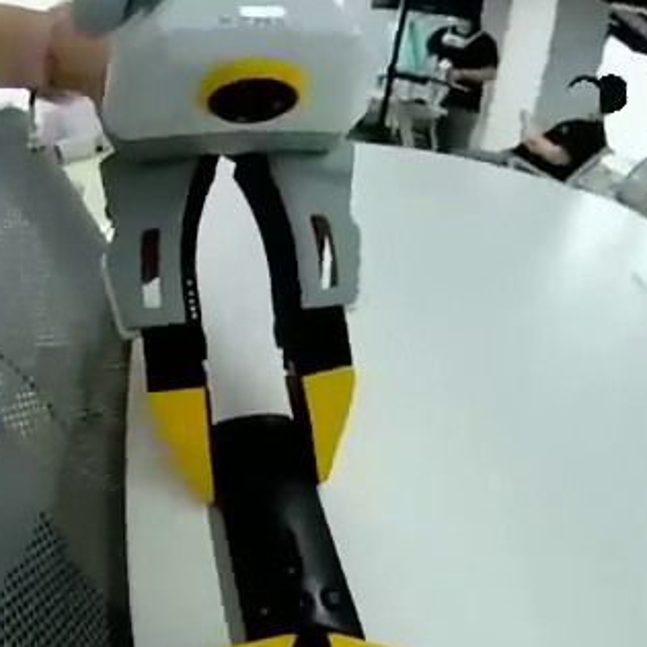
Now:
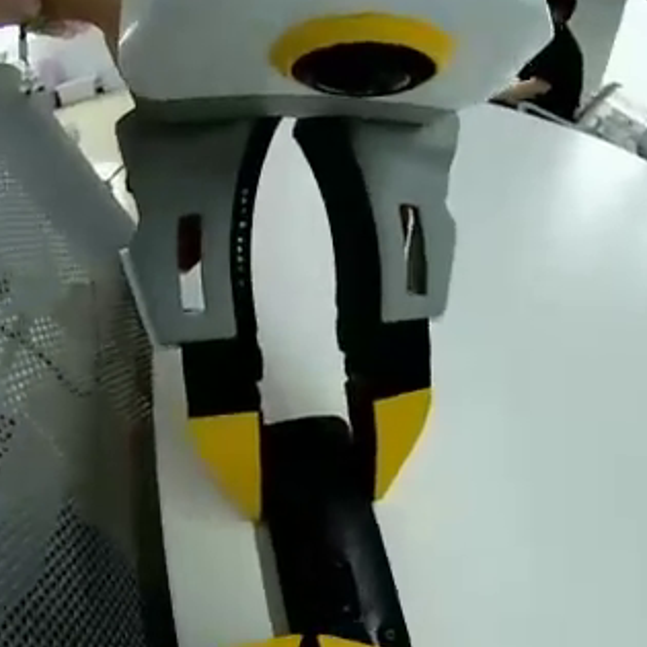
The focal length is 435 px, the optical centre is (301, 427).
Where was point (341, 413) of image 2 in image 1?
[285, 409]
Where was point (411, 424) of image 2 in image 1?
[340, 400]
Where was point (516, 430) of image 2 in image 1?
[457, 429]
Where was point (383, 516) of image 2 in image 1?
[327, 499]
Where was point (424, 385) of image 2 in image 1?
[345, 363]
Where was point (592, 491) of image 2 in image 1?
[537, 482]
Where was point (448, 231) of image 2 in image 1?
[353, 234]
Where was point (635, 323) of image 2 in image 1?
[588, 341]
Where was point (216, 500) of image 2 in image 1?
[174, 488]
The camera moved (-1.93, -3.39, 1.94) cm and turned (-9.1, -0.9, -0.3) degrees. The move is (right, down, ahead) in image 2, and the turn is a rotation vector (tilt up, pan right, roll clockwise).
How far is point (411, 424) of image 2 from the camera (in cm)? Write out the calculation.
Match in image 1: (340, 400)
Lens distortion: small
With the camera's turn undone = (340, 400) rotated by (9.1, 0.9, 0.3) degrees = (348, 329)
Shift in y = 329 - 424 = -95 px
Pixels from centre = 329 - 427 = -98 px
Depth = (focal length * move down - pixels from centre * move ahead) / shift = (435 * (-3.39) - (-98) * 1.94) / (-95) = (-1474.65 - (-190.12)) / (-95) = -1284.53 / (-95) = 13.5 cm
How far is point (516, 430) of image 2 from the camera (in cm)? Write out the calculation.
Match in image 1: (457, 429)
Lens distortion: too large to triangulate
Depth: about 19.1 cm
